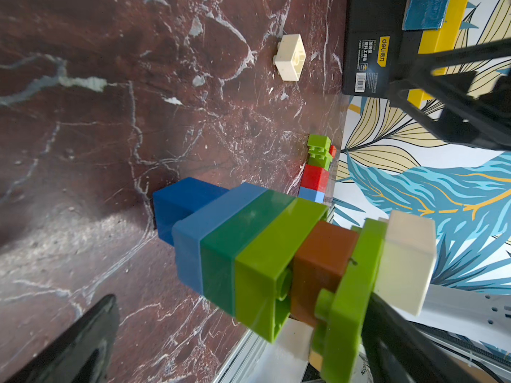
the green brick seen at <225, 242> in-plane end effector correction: Left: 0.6 centimeters / up: 1.2 centimeters.
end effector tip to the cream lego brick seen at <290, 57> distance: 22.7 centimeters.
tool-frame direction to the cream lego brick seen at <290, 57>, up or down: Up.
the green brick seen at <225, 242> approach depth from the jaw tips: 1.9 centimeters.
